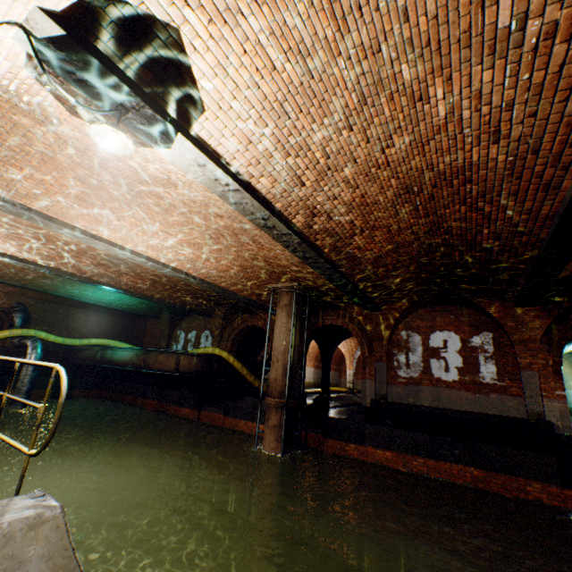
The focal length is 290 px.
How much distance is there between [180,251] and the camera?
8594mm

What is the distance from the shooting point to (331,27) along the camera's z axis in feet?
9.38

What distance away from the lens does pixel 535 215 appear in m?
5.08

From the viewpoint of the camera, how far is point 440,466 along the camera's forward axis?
8758mm

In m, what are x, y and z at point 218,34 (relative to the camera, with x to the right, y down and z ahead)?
(-0.69, -2.57, 2.92)

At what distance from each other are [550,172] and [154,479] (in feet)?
60.7

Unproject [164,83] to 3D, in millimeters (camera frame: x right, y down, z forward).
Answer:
(-1405, -2332, 3295)

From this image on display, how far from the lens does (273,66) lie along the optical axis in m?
3.23

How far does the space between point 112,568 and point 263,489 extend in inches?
229

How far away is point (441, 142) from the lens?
405 centimetres

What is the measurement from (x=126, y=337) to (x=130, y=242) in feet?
58.3

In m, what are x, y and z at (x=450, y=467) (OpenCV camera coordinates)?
(4.95, 5.48, 8.62)

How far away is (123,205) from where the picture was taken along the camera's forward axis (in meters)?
6.51

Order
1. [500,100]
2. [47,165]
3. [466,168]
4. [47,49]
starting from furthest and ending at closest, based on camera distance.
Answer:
[47,165] > [466,168] > [500,100] > [47,49]

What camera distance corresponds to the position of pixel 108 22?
2754 mm

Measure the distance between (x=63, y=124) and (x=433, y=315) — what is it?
12.9 m

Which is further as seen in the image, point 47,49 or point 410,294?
point 410,294

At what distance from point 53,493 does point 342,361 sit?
26.8 meters

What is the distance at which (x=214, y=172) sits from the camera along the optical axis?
443 centimetres

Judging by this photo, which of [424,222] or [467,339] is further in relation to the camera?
[467,339]

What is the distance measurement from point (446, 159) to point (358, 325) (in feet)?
32.8

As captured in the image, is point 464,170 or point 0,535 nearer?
point 0,535

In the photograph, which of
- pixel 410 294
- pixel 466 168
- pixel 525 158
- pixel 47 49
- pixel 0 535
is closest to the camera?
pixel 0 535
